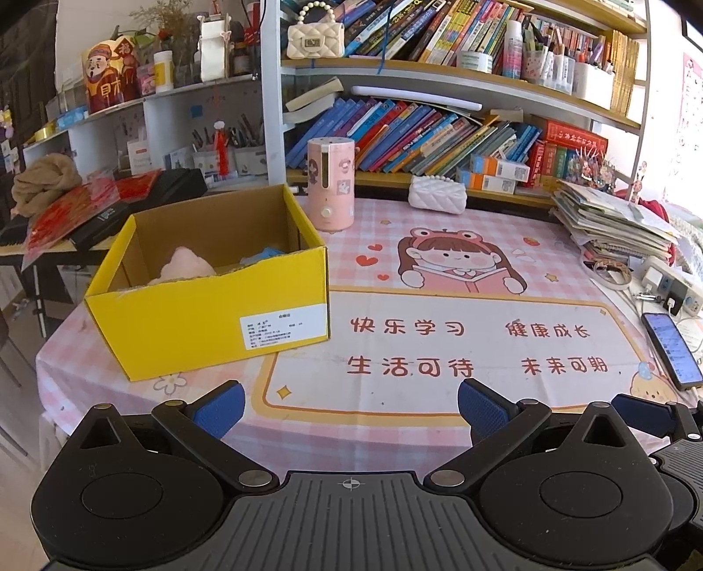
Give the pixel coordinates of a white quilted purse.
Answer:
(437,195)

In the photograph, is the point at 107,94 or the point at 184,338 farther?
the point at 107,94

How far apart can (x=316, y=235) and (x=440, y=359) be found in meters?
0.183

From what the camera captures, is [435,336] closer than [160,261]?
Yes

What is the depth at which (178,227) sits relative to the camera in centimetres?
41.6

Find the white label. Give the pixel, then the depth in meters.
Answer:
[274,331], 0.326 meters

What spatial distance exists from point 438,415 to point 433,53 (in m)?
0.742

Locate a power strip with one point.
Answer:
[668, 285]

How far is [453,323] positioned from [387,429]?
17.0cm

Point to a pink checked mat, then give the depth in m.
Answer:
[439,307], 0.412 m

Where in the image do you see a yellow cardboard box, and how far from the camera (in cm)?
(211, 316), 28.6 cm

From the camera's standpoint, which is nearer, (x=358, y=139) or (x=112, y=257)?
(x=112, y=257)

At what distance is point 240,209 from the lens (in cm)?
43.8

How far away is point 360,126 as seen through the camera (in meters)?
0.706

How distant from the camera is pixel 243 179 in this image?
2.752 feet

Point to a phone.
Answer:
[672, 349]

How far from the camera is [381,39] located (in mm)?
556

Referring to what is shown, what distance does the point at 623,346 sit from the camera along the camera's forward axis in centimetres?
34.9

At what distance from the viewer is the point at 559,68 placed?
1.550 ft

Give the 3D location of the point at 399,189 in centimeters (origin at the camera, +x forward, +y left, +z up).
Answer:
(74.1, -11.0, 27.2)

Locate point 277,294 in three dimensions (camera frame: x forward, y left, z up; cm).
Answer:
(30.1, 7.0, 0.9)

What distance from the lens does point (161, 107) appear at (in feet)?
2.348

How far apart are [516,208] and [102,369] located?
0.880m
